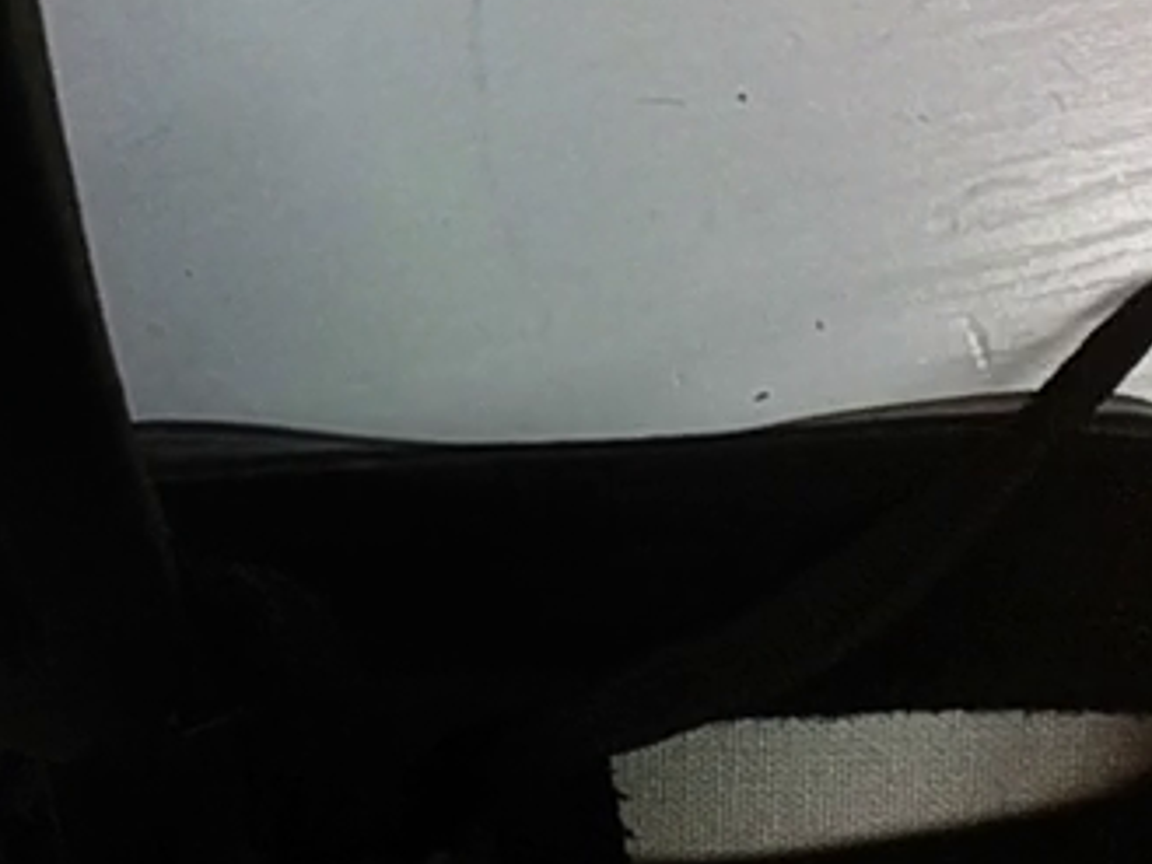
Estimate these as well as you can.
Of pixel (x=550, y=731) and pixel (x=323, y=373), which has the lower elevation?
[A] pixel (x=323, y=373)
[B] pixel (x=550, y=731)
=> [A]
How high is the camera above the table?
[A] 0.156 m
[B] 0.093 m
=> [A]
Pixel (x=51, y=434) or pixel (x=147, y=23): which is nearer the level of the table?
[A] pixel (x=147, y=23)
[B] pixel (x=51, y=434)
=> [A]
